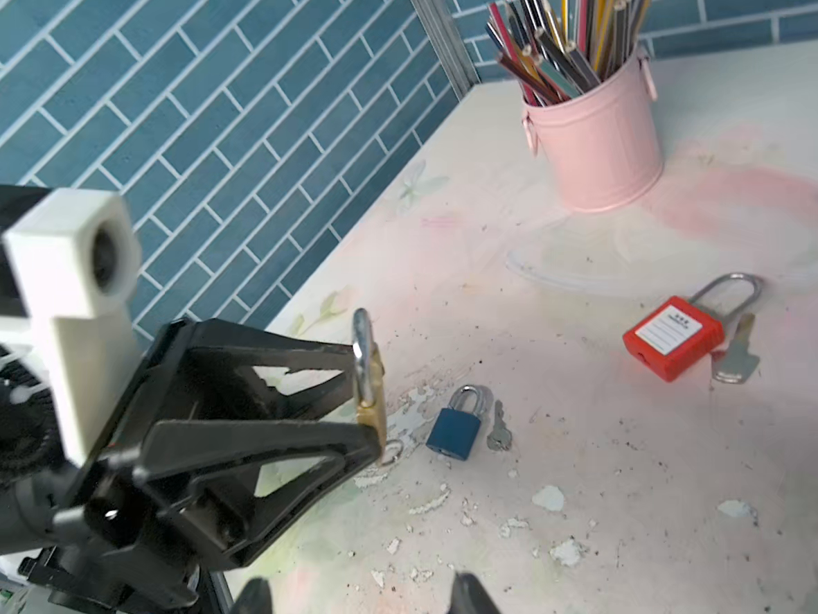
side-to-side offset of the small key at (x=501, y=437) from fingertips
A rough figure will do. -> right by 12 cm
How far left/right must the TCP travel to sit in line with the padlock at (x=681, y=330)? A rough figure will do. -> right by 23 cm
If the gripper moves 9 cm in the direction it points, is it still short of the padlock at (x=681, y=330), or not? Yes or no? -> yes
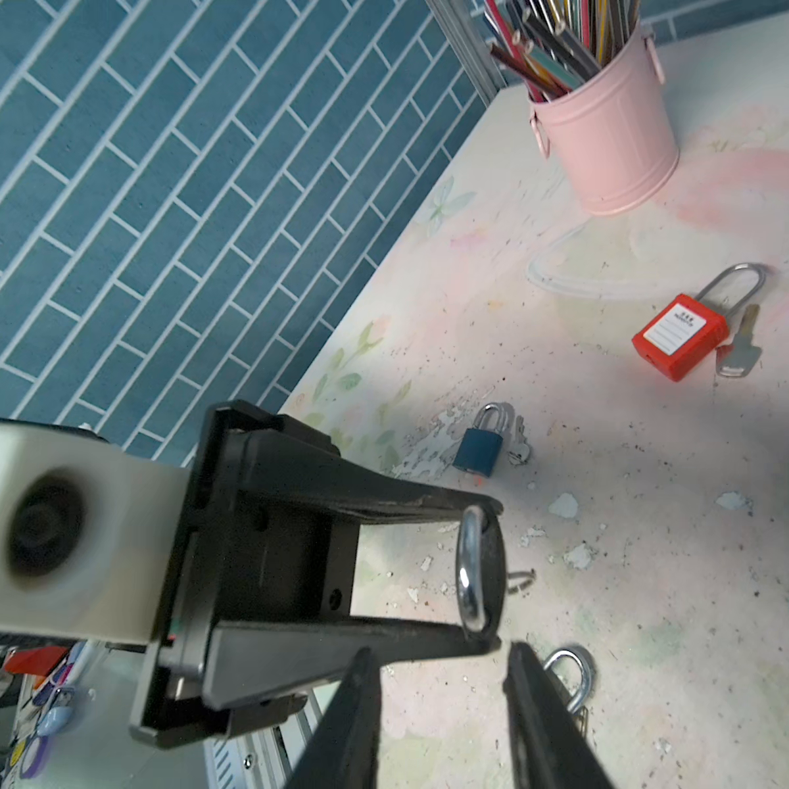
side-to-side offset of the blue padlock from fingertips
A rough figure will do. -> right by 4 cm
If the gripper moves 13 cm in the direction it points, is it still short of the blue padlock, or not? Yes or no? -> yes
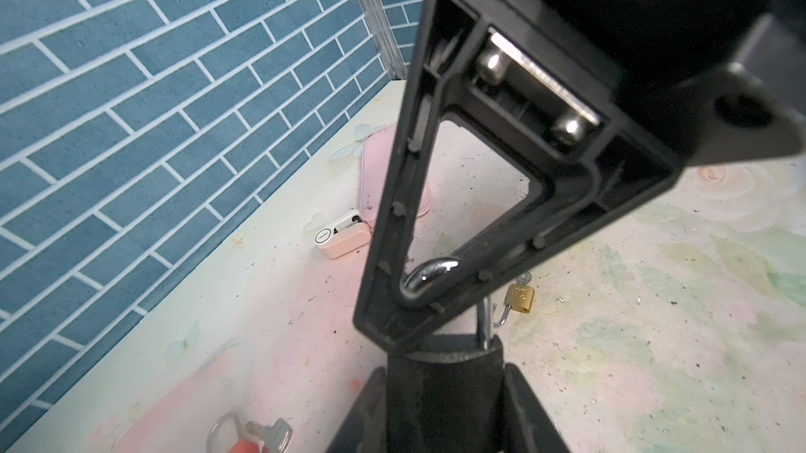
side-to-side offset of the key at (x=276, y=434) from fingertips
A rough figure will do. -> left by 14 cm
If the gripper moves 20 cm in the direction it points, is it still short of the key at (x=276, y=434), or not? Yes or no? -> no
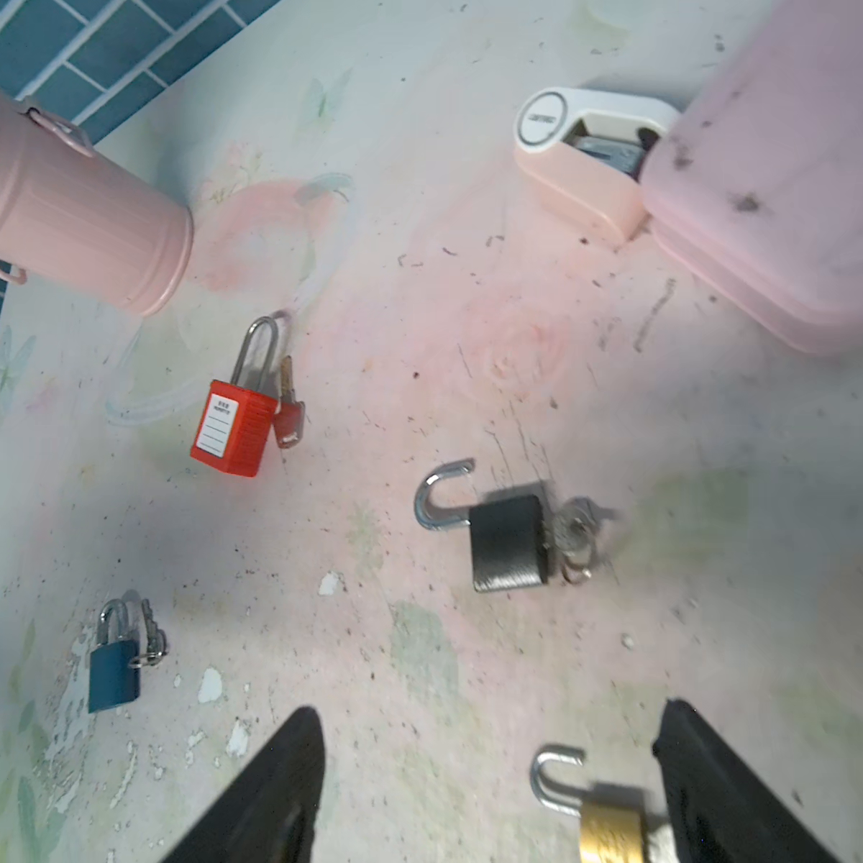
side-to-side offset of the blue padlock at (x=114, y=669) from fingertips
A rough figure will do. -> left by 23 cm
If the gripper moves 30 cm in the direction it points, is it still short of the red padlock at (x=239, y=411), or not? Yes or no? -> no
